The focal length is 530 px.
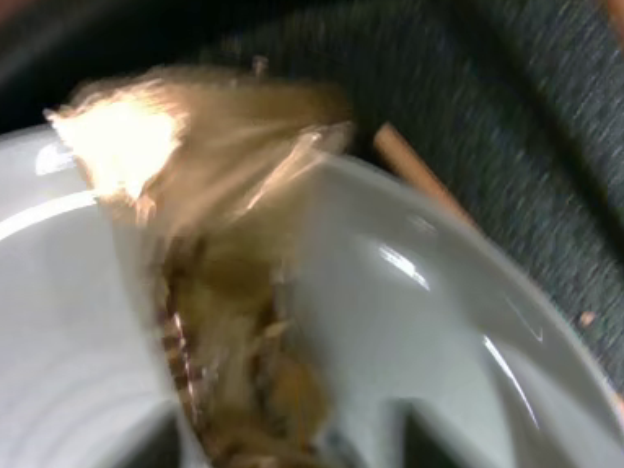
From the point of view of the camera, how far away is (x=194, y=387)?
0.280 ft

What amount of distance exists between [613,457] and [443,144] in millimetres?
75

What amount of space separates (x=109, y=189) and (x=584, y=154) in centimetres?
9.4

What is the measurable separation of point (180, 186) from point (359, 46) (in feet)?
0.17

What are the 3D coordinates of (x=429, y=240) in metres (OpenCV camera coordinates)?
(0.024, 0.001, 0.110)

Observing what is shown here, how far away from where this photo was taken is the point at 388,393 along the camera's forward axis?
117 millimetres

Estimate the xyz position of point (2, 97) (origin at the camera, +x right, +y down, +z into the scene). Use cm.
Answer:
(-6.0, -2.6, 10.0)

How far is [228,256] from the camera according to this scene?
8.7cm

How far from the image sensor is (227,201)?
0.08 metres

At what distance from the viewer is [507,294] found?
0.362ft

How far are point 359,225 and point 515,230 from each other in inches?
1.33

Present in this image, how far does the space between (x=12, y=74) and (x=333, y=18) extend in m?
0.06

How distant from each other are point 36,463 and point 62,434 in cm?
1.1

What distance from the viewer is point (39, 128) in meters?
0.11

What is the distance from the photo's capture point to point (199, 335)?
0.281 feet

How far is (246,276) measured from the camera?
0.292 ft

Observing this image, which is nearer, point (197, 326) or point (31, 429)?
point (197, 326)

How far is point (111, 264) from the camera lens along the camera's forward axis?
0.12m

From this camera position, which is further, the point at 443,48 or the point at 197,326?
the point at 443,48

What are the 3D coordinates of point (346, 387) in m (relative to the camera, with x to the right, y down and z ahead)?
(0.007, 0.034, 0.117)

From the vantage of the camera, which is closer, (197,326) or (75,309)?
(197,326)
